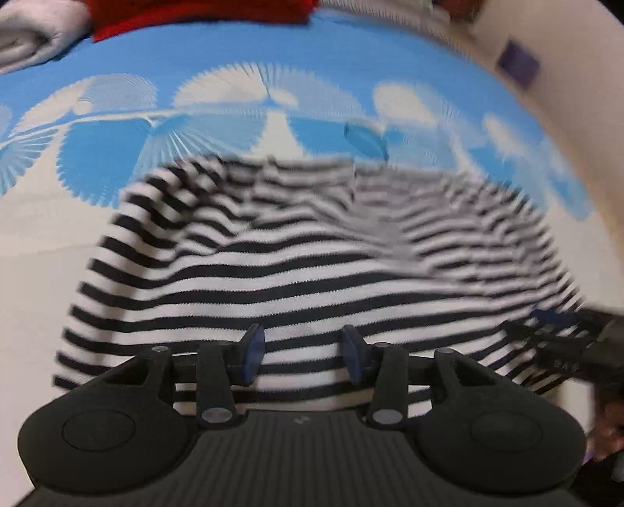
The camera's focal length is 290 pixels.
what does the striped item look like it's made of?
soft knit fabric
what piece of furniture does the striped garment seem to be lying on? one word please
bed
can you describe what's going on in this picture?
a black gripper is reaching over a bed where a striped piece of clothing is spread out. folded or bundled fabric sits at the far end, and part of another gripper and someone's hand show at the right edge.
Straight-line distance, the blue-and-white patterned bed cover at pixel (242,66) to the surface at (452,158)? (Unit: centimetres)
35.5 cm
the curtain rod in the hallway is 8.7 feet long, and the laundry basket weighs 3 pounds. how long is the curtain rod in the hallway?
8.7 feet
